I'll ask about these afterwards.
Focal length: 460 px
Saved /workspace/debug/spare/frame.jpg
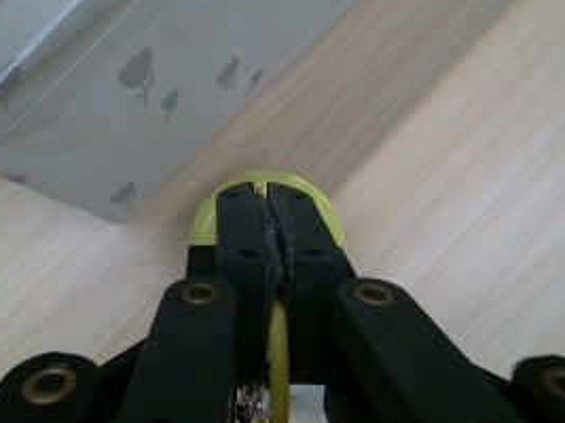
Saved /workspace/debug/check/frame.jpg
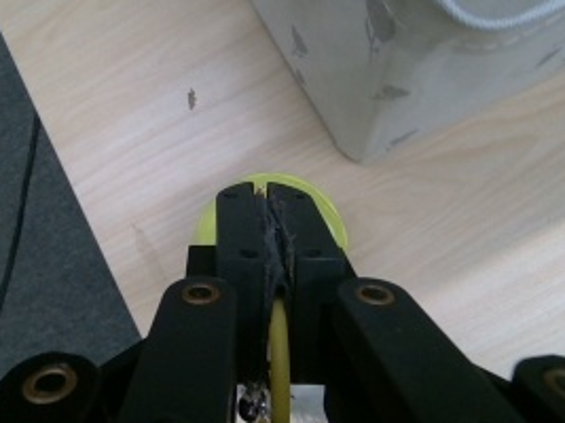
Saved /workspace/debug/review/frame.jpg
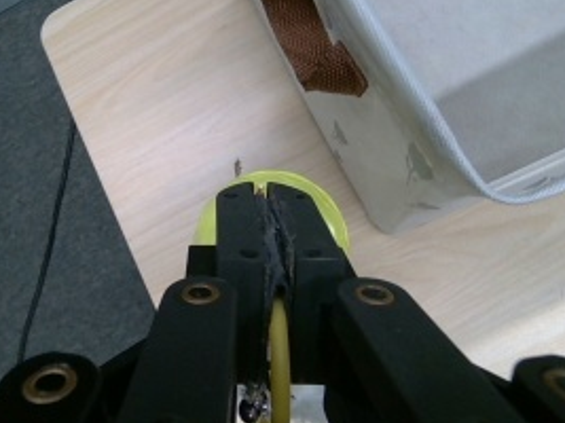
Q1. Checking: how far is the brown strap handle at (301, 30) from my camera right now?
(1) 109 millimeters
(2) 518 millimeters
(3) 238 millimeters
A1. 3

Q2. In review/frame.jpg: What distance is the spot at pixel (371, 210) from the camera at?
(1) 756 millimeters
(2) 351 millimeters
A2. 2

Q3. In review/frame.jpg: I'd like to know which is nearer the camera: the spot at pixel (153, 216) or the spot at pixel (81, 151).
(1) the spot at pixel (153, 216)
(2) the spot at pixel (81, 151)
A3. 1

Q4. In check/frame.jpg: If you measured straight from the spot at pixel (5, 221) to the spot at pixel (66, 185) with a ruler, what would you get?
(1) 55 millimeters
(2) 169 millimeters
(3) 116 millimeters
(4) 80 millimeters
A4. 2

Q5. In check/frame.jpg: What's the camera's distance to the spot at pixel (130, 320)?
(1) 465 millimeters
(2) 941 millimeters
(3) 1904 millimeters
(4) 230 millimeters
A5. 2

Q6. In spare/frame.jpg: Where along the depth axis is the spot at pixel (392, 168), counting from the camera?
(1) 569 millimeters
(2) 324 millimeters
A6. 2

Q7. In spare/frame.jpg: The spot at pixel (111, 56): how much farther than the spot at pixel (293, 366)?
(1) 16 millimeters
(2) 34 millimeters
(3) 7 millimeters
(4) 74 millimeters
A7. 4

